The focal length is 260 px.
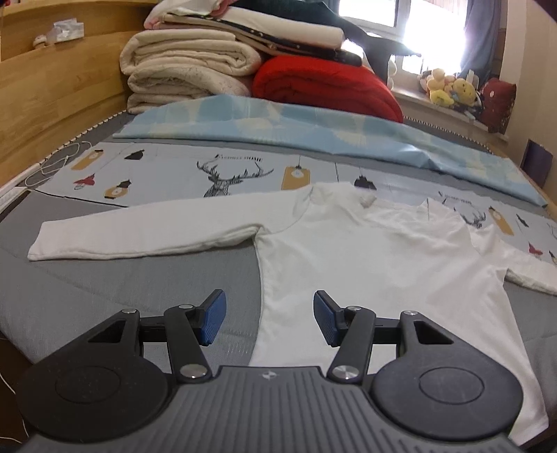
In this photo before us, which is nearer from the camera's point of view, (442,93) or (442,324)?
(442,324)

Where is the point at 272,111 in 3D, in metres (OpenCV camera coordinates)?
(0.005, -0.429, 0.849)

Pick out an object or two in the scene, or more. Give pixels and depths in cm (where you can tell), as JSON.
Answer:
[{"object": "red quilt", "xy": [324, 87], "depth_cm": 79.3}, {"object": "light blue sheet", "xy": [313, 132], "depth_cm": 77.2}, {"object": "patterned mat", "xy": [209, 171], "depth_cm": 59.1}, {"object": "white cable", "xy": [59, 164]}, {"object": "small white long-sleeved shirt", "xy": [366, 251], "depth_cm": 40.7}]

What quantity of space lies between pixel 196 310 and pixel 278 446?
0.228ft

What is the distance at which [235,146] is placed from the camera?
70.8 cm

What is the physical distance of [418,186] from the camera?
628 mm

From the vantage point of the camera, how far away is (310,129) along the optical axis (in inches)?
31.13

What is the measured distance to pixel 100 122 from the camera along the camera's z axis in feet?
2.831

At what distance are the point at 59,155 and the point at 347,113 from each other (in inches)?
40.75

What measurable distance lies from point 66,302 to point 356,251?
1.523ft

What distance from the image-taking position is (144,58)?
32.79 inches

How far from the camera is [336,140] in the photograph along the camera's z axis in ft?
2.461

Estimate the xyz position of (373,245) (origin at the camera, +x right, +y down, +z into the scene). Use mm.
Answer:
(176, 21, 422)

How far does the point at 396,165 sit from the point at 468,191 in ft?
0.865

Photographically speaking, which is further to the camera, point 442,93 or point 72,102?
point 442,93

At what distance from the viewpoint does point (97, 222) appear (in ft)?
1.383

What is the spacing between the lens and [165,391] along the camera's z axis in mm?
50

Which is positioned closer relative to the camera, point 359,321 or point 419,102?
point 359,321
